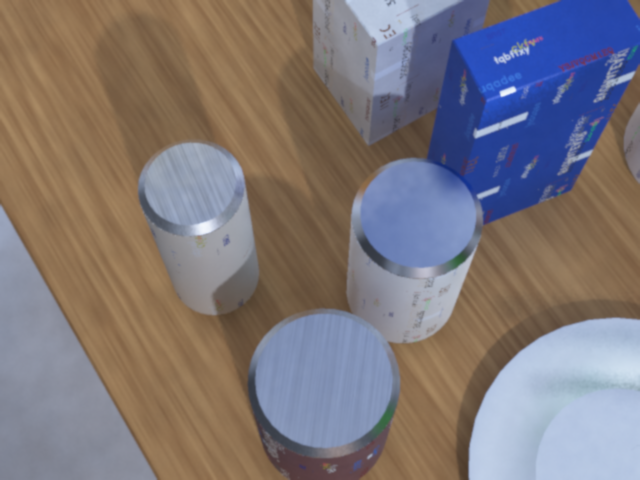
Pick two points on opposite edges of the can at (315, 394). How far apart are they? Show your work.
Physical size ≈ 7.2 cm
Endpoints: (248, 394), (398, 394)
Size in pixels = 398 − 248 = 150 px
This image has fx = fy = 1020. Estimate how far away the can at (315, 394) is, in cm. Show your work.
Depth = focal length × physical size ÷ size in pixels = 1020 × 7.2 ÷ 150 = 49.0 cm
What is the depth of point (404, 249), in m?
0.503
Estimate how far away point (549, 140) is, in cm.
55.3
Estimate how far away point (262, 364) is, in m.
0.493
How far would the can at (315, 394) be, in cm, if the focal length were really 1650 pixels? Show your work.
Depth = focal length × physical size ÷ size in pixels = 1650 × 7.2 ÷ 150 = 79.2 cm
